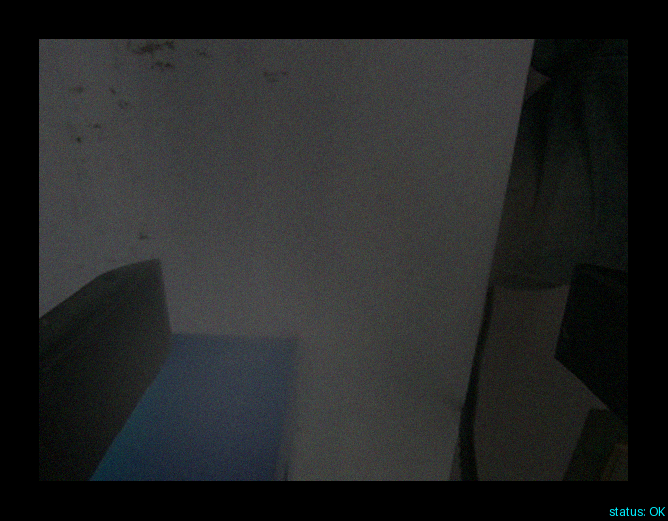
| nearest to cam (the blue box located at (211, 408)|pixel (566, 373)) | The blue box located at (211, 408). |
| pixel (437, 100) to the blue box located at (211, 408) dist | 24.1 centimetres. |
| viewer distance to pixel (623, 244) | 38.9 centimetres. |
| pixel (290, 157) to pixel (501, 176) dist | 14.6 centimetres. |
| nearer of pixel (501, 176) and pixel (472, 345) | Pixel (501, 176). |
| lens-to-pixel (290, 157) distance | 27.1 centimetres. |
